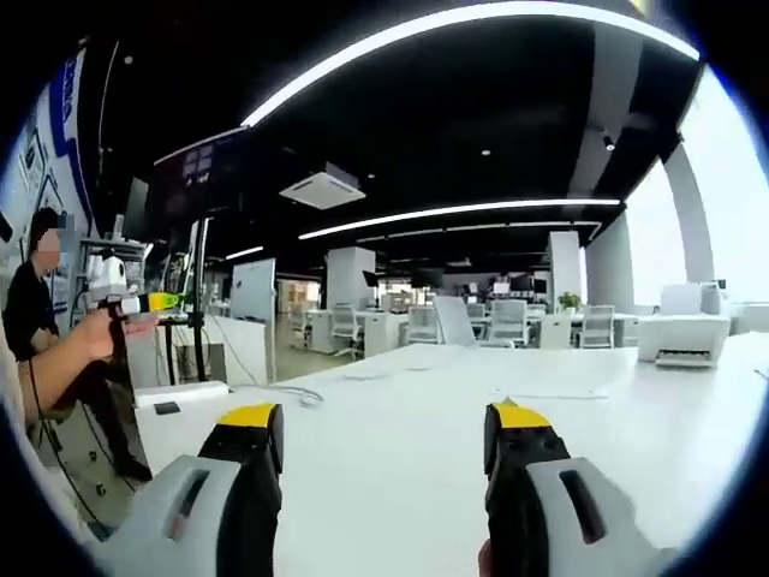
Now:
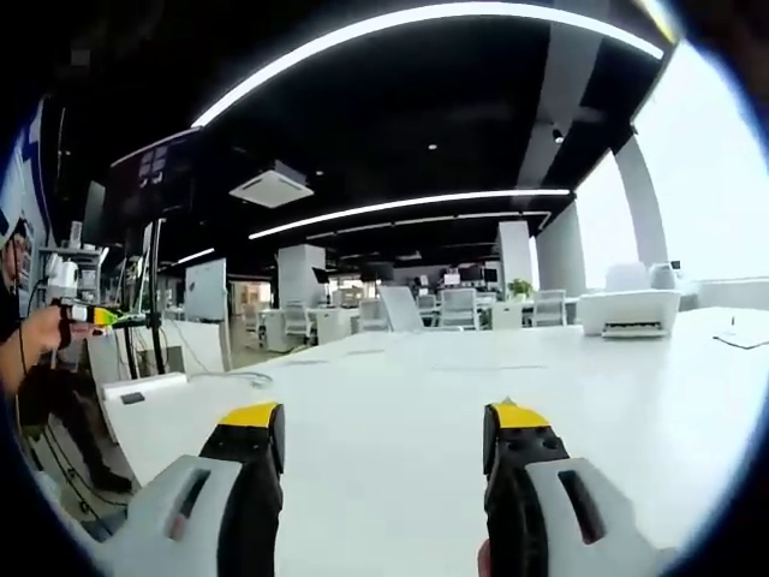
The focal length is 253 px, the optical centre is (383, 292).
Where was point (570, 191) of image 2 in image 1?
[620, 201]
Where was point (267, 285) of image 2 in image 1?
[315, 285]
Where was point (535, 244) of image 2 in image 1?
[585, 255]
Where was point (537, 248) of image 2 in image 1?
[587, 259]
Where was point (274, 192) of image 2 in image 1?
[325, 194]
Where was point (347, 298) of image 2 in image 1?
[396, 303]
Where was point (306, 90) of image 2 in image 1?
[355, 93]
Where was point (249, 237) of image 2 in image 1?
[299, 237]
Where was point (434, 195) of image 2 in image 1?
[485, 202]
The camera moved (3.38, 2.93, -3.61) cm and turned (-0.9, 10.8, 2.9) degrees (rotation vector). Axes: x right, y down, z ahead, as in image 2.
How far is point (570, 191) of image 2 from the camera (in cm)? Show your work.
In image 1: (620, 201)
Lens distortion: too large to triangulate
Depth by eye ≈ 335.7 cm
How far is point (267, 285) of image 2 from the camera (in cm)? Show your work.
In image 1: (315, 285)
Lens distortion: too large to triangulate
Depth by eye ≈ 523.5 cm
